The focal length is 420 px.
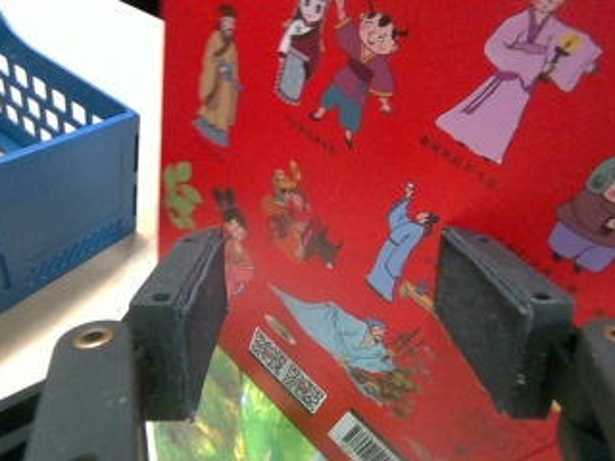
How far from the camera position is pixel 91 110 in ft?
0.773

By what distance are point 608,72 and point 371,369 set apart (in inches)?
4.52

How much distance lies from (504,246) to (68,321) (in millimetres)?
216

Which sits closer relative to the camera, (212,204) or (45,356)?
(212,204)

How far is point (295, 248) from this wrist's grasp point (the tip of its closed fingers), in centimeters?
4.7

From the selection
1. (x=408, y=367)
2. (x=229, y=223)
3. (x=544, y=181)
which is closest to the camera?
(x=544, y=181)

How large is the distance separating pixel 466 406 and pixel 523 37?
0.108 metres

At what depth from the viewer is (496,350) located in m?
0.078

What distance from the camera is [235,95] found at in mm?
151

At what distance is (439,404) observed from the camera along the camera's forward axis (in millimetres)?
142

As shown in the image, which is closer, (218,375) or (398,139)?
(398,139)

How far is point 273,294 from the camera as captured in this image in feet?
0.575

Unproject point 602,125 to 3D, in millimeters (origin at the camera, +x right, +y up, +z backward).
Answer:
(63, 23, -91)

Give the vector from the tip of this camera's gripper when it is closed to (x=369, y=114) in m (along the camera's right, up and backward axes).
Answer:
(0.013, 0.042, -0.009)

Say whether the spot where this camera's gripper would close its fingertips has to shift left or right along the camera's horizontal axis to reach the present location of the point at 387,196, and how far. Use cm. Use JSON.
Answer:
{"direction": "right", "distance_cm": 1.9}

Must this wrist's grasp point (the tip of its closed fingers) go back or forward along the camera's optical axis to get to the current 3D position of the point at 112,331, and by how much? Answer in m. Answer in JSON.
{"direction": "back", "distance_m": 0.050}

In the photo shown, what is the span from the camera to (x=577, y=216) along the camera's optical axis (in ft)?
0.328

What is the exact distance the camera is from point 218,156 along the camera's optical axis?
167 millimetres

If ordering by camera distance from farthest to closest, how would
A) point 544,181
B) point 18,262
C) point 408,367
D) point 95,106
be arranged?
point 95,106 → point 18,262 → point 408,367 → point 544,181

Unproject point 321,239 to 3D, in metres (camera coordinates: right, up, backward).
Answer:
(0.005, -0.003, -0.150)

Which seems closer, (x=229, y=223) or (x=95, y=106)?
(x=229, y=223)

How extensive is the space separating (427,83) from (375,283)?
0.065 metres

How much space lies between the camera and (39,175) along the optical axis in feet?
0.603

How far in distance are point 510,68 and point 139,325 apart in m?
0.097

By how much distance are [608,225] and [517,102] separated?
0.035 meters

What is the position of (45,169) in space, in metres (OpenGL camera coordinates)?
(-0.120, 0.028, -0.185)

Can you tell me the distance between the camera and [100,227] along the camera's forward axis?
0.242m
